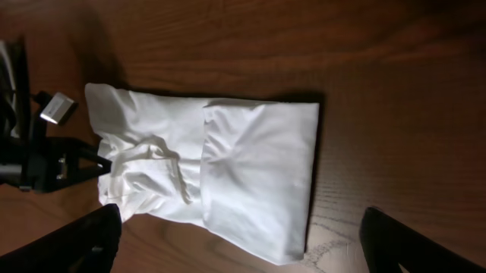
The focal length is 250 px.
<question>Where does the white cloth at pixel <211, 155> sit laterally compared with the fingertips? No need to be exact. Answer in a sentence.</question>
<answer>The left/right gap between the gripper fingers and the white cloth at pixel <211, 155> measures 4 cm to the left.</answer>
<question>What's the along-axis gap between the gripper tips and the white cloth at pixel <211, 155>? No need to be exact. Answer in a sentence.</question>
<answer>Moving straight along its axis, the tool tip reaches the level of the white cloth at pixel <211, 155> after 20 cm.</answer>
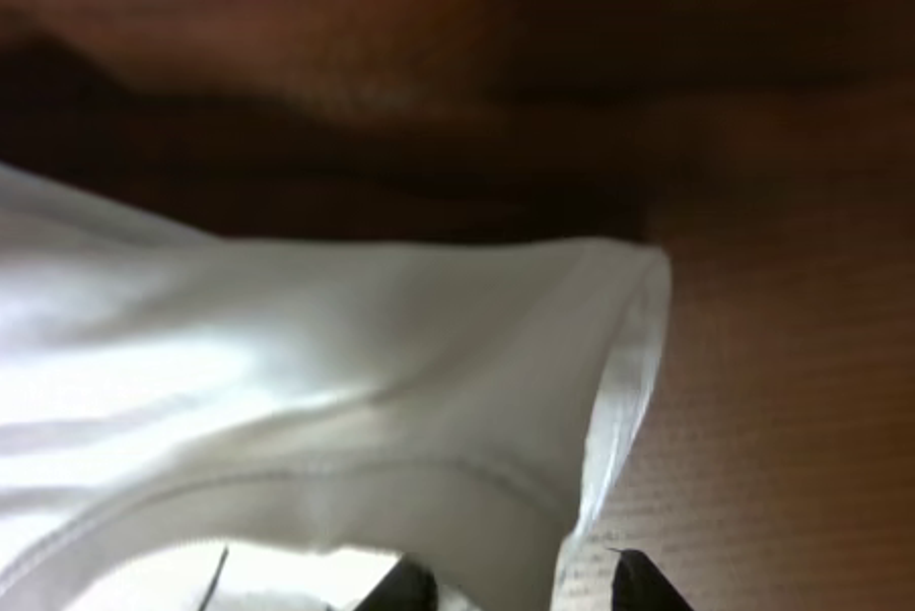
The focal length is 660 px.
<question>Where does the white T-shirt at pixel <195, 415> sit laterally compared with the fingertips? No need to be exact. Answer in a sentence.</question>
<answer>The left/right gap between the gripper fingers and the white T-shirt at pixel <195, 415> measures 7 cm to the left.</answer>
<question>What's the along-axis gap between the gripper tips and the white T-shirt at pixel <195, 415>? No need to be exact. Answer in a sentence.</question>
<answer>Moving straight along its axis, the tool tip reaches the level of the white T-shirt at pixel <195, 415> after 4 cm.</answer>
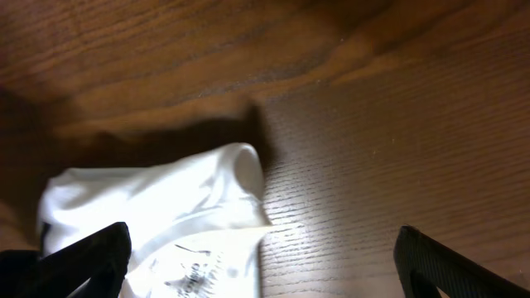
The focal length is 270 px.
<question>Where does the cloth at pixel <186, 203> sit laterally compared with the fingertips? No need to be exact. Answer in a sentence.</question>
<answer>The left/right gap between the gripper fingers and the cloth at pixel <186, 203> measures 5 cm to the left.</answer>
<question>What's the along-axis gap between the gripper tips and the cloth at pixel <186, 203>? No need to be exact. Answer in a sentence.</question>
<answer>Moving straight along its axis, the tool tip reaches the level of the cloth at pixel <186, 203> after 8 cm.</answer>
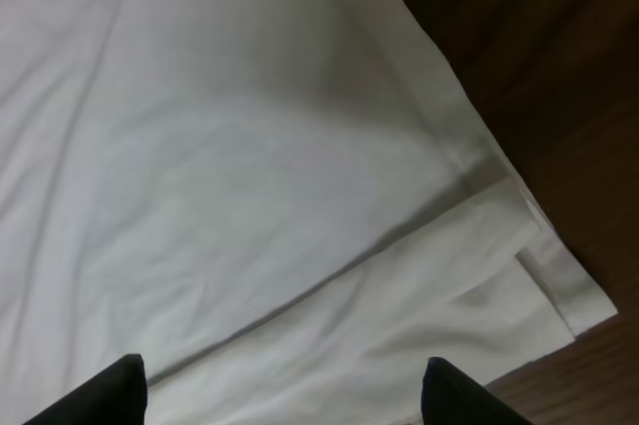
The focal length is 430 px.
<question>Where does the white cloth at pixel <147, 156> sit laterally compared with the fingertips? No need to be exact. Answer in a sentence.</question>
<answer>The left/right gap between the gripper fingers and the white cloth at pixel <147, 156> measures 8 cm to the left.</answer>
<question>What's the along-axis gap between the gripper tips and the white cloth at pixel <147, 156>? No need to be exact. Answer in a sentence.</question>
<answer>Moving straight along its axis, the tool tip reaches the level of the white cloth at pixel <147, 156> after 16 cm.</answer>
